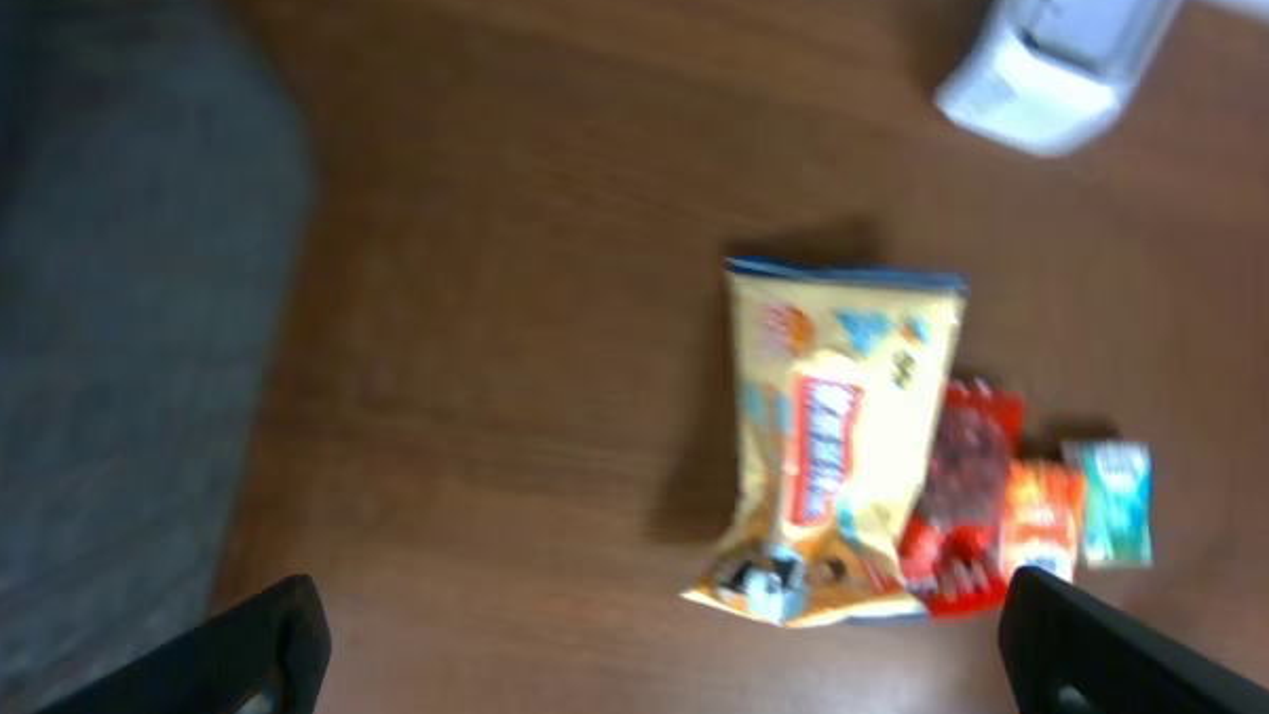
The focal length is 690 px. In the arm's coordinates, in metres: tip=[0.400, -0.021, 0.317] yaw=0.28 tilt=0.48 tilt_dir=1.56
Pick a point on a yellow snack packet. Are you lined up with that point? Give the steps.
Yellow snack packet: at (843, 332)
Going straight down, the gripper lands at: (591, 423)
Error right in the picture ≈ 0.146 m
Error up in the picture ≈ 0.056 m
Picture right, in the arm's axes = (cos(yaw), sin(yaw)) = (cos(0.28), sin(0.28)) = (0.961, 0.276)
Picture up, in the arm's axes = (-sin(yaw), cos(yaw)) = (-0.276, 0.961)
Move = error right × picture right + error up × picture up = 0.146 × (0.961, 0.276) + 0.056 × (-0.276, 0.961) = (0.125, 0.094) m
New position = tip + move = (0.400, -0.021) + (0.125, 0.094) = (0.525, 0.073) m
Length of the move = √(0.125² + 0.094²) = 0.156 m
Lined up (within 0.02 m)? 0.156 ≥ 0.02, so no
